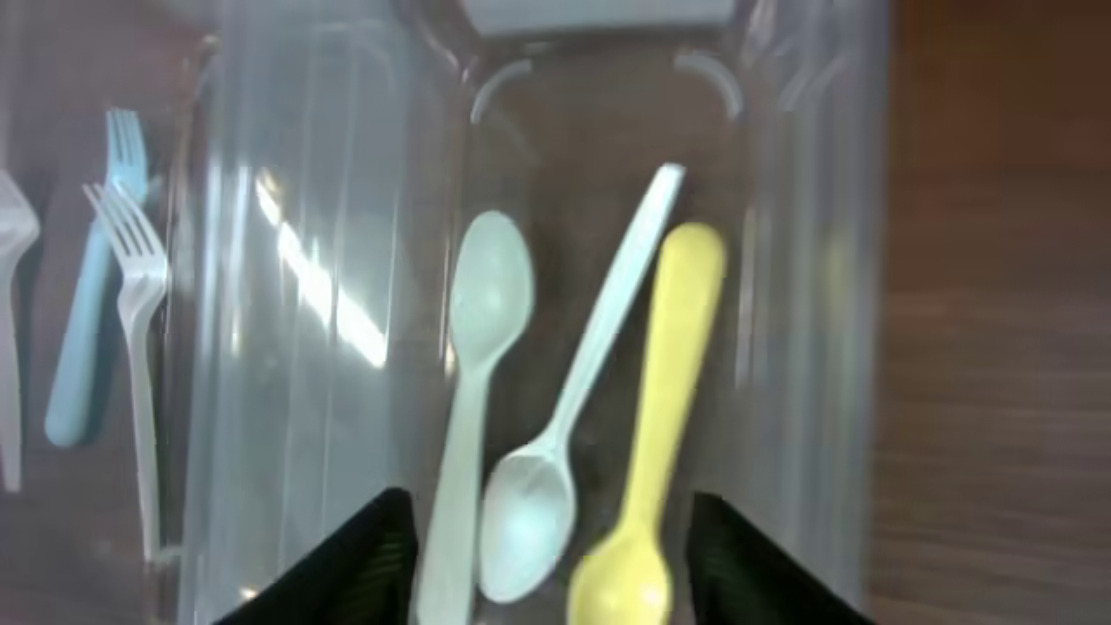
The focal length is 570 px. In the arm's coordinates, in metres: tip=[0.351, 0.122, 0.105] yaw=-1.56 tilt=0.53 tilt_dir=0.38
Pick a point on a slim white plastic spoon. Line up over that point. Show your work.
Slim white plastic spoon: pixel (582, 391)
Where the gripper would land: (613, 427)
Offset right in the picture ≈ -0.011 m
Offset up in the picture ≈ 0.013 m
Picture right, in the arm's axes = (cos(yaw), sin(yaw)) = (cos(-1.56), sin(-1.56)) = (0.011, -1.000)
Picture up, in the arm's axes = (-sin(yaw), cos(yaw)) = (1.000, 0.011)
Move = offset right × picture right + offset up × picture up = -0.011 × (0.011, -1.000) + 0.013 × (1.000, 0.011) = (0.013, 0.011) m
Target = tip + move = (0.351, 0.122) + (0.013, 0.011) = (0.364, 0.133) m
Distance to move = √(0.013² + 0.011²) = 0.017 m
Lined up before moving (within 0.02 m)? 0.017 < 0.02, so yes
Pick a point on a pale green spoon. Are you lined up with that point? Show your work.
Pale green spoon: pixel (478, 400)
Where the gripper would land: (613, 427)
Offset right in the picture ≈ -0.051 m
Offset up in the picture ≈ 0.008 m
Picture right, in the arm's axes = (cos(yaw), sin(yaw)) = (cos(-1.56), sin(-1.56)) = (0.011, -1.000)
Picture up, in the arm's axes = (-sin(yaw), cos(yaw)) = (1.000, 0.011)
Move = offset right × picture right + offset up × picture up = -0.051 × (0.011, -1.000) + 0.008 × (1.000, 0.011) = (0.007, 0.051) m
Target = tip + move = (0.351, 0.122) + (0.007, 0.051) = (0.358, 0.173) m
Distance to move = √(0.007² + 0.051²) = 0.051 m
Lined up (within 0.02 m)? 0.051 ≥ 0.02, so no
